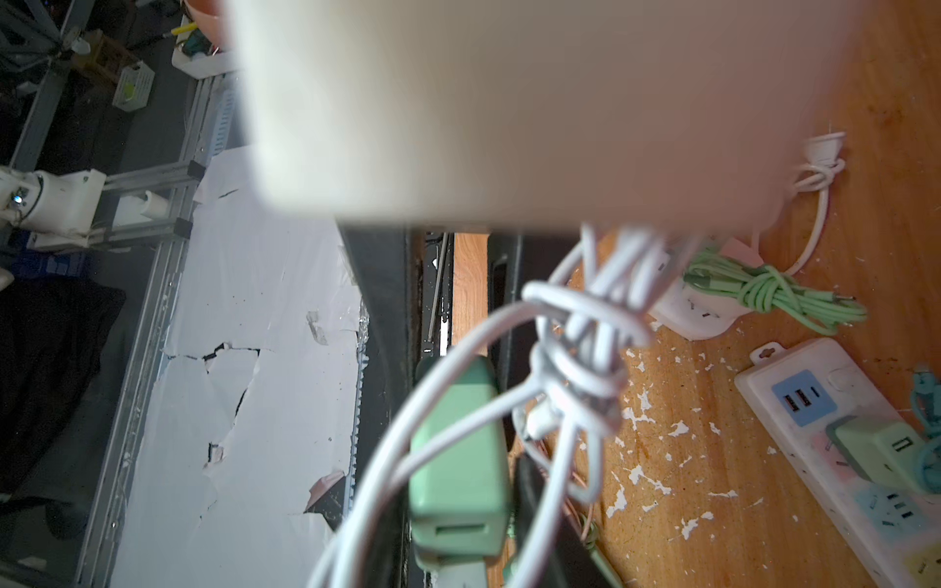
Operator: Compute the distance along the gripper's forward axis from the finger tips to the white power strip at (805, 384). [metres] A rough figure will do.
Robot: 0.15 m
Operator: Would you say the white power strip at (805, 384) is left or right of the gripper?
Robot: right
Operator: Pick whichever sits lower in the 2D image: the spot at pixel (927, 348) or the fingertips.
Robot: the fingertips
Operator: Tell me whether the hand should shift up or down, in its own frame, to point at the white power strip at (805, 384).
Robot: down
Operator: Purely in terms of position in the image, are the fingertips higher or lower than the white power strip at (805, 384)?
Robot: lower
